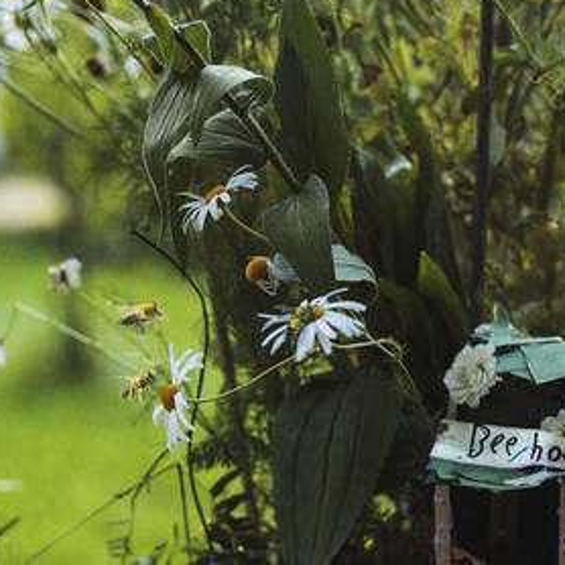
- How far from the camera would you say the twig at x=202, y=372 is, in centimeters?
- about 119.8 centimeters
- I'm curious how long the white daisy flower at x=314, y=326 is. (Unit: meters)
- about 0.041 meters
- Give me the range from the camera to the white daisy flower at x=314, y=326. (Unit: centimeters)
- about 111.3 centimeters
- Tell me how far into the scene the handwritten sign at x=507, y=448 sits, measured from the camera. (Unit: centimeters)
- about 115.8 centimeters
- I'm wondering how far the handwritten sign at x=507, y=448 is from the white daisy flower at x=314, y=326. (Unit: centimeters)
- about 10.7 centimeters
